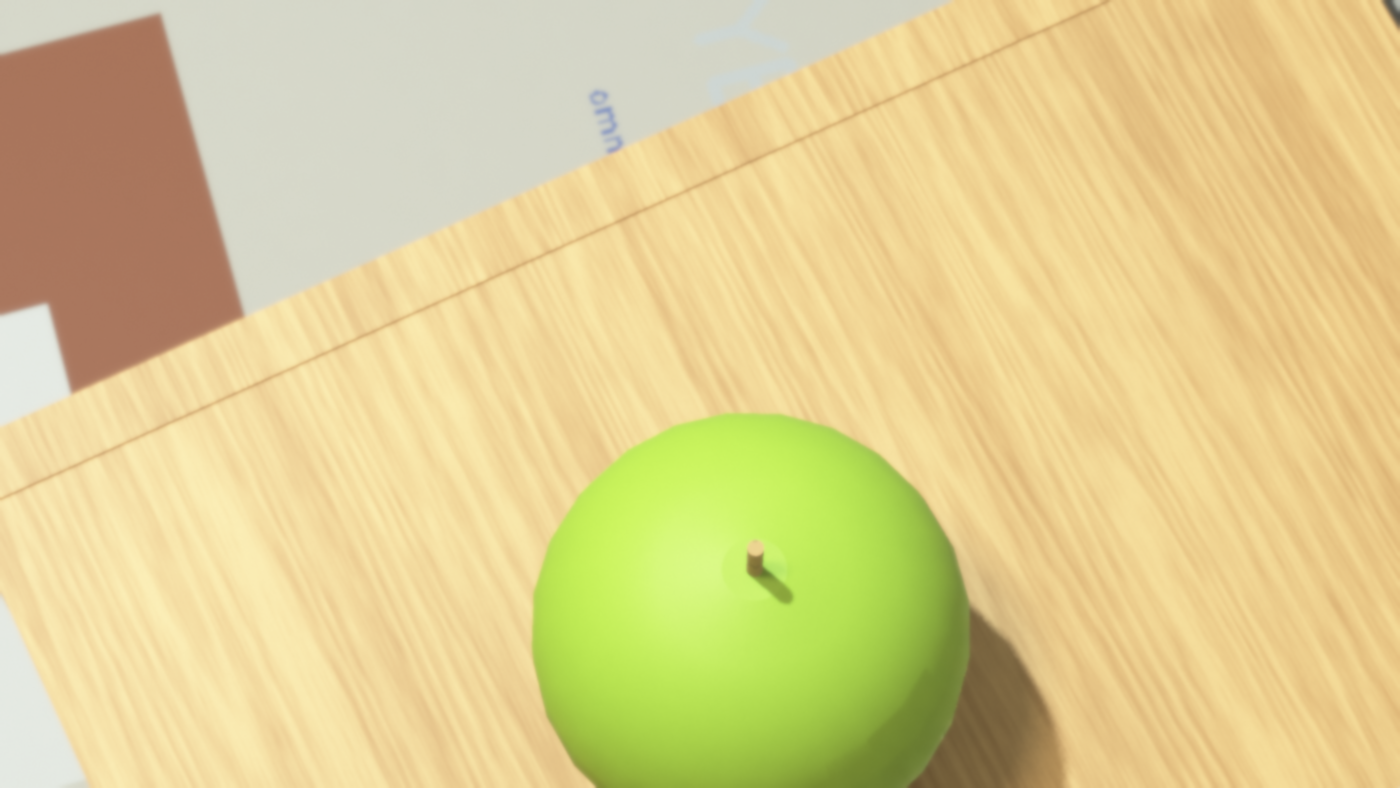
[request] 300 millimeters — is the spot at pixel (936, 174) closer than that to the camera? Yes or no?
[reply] No
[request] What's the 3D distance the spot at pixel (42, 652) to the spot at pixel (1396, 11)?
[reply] Roughly 644 millimeters
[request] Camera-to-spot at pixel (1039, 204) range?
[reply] Roughly 712 millimeters
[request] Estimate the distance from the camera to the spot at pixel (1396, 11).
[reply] Roughly 1226 millimeters
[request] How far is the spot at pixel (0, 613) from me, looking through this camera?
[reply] Roughly 1176 millimeters
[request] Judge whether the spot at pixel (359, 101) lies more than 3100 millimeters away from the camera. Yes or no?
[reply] No
